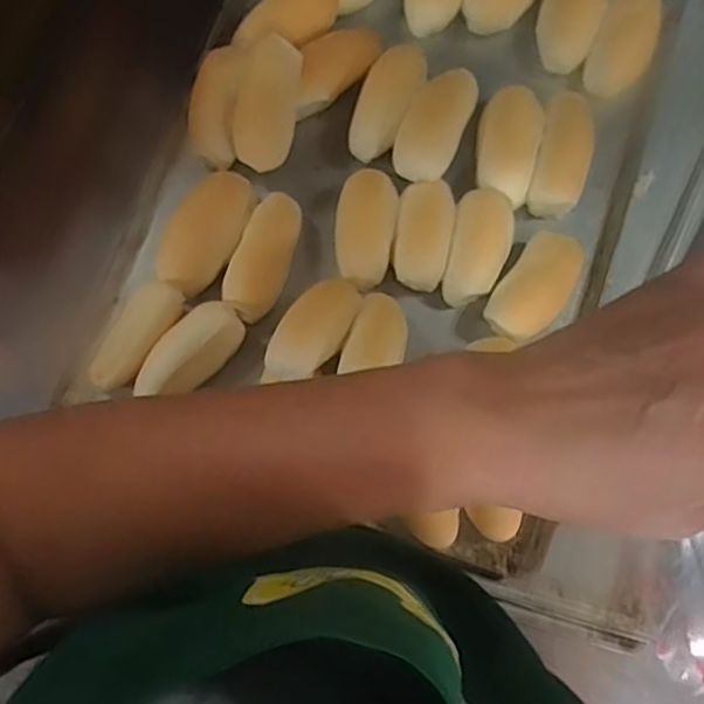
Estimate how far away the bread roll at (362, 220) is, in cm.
47.0
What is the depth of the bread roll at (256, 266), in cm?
46.7
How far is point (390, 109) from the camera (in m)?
0.464
